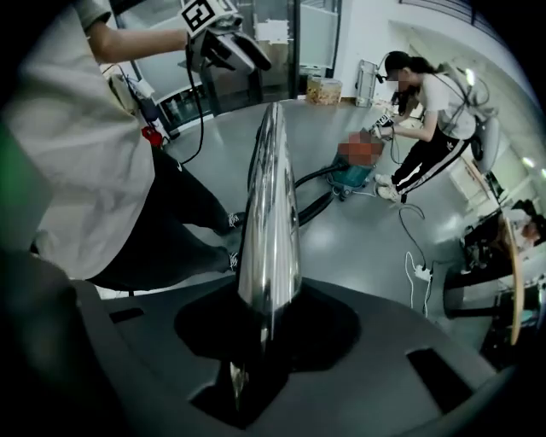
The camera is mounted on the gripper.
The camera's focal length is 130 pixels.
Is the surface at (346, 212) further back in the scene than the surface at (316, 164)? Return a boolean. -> false
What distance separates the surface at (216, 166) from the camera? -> About 1.30 m.
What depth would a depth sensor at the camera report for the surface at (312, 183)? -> That's 1.10 m.
